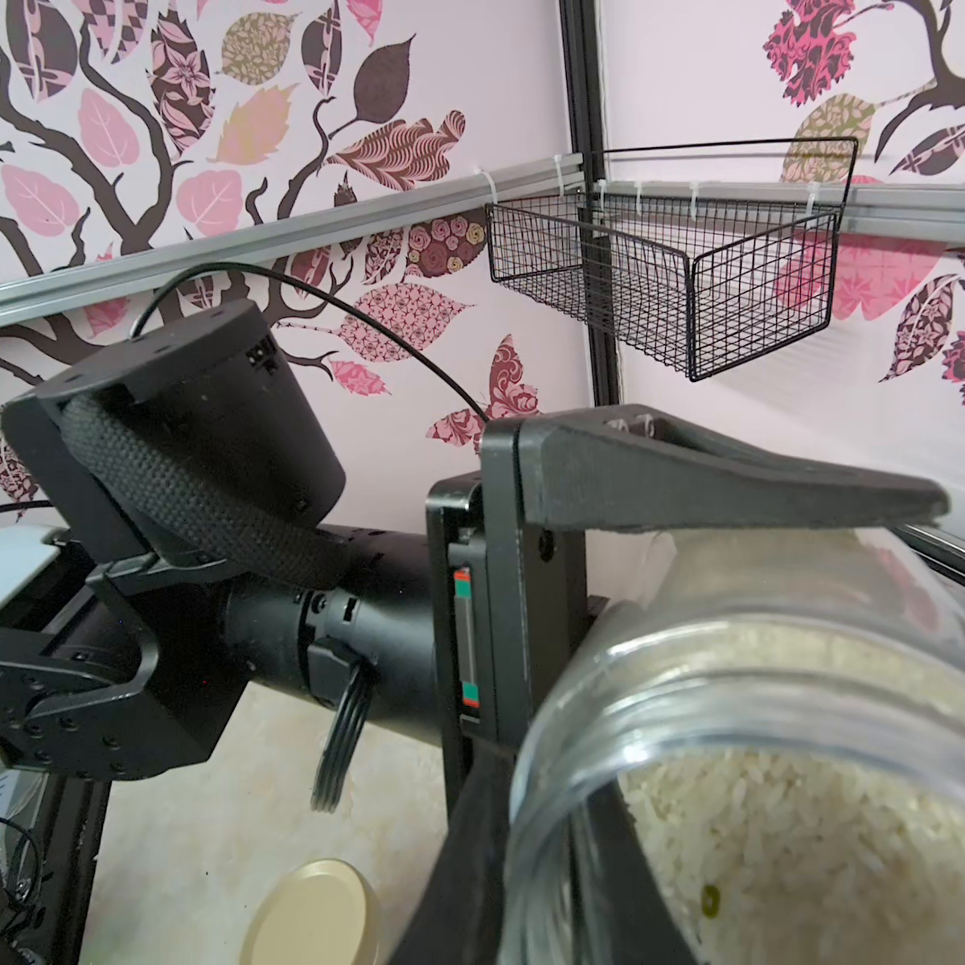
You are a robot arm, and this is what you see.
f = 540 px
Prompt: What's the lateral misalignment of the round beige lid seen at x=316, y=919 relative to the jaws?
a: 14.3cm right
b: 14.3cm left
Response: b: 14.3cm left

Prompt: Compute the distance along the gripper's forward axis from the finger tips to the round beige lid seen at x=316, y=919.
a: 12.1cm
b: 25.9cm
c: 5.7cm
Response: a: 12.1cm

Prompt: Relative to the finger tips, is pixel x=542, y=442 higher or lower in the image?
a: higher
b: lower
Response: a: higher

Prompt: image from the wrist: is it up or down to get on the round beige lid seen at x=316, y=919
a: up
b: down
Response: b: down

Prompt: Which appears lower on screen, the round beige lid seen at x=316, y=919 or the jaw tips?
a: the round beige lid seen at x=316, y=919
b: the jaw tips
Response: a: the round beige lid seen at x=316, y=919

